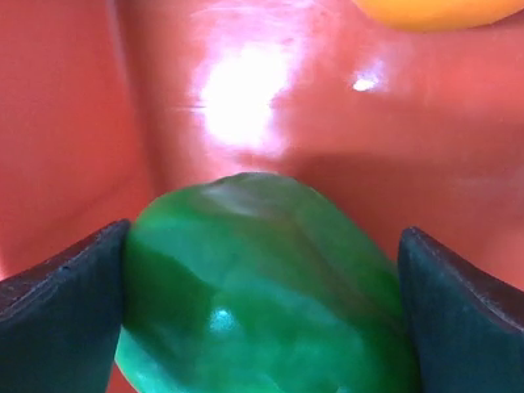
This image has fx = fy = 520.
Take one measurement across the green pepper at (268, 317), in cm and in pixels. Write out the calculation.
Physical size ≈ 7.6 cm
Opposite edges: (124, 275), (417, 361)
Apparent size = √((417 - 124)² + (361 - 275)²) = 305 px
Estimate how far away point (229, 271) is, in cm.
11.9
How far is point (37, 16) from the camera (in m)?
0.161
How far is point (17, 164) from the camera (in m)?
0.159
